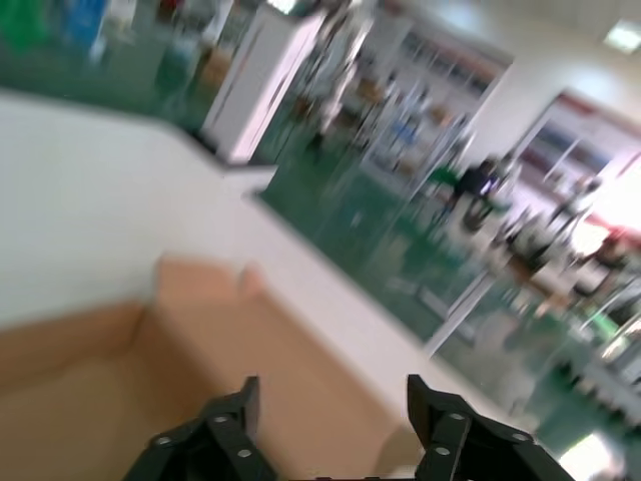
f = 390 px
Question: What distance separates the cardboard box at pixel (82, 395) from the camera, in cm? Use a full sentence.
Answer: The z-distance from the camera to the cardboard box at pixel (82, 395) is 28.6 cm.

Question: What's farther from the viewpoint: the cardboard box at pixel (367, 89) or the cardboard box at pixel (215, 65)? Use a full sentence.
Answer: In this photo, of the cardboard box at pixel (367, 89) and the cardboard box at pixel (215, 65), the more distant one is the cardboard box at pixel (367, 89).

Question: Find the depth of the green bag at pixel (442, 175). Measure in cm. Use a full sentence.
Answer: Along the camera's viewing axis, the green bag at pixel (442, 175) is 544.8 cm out.

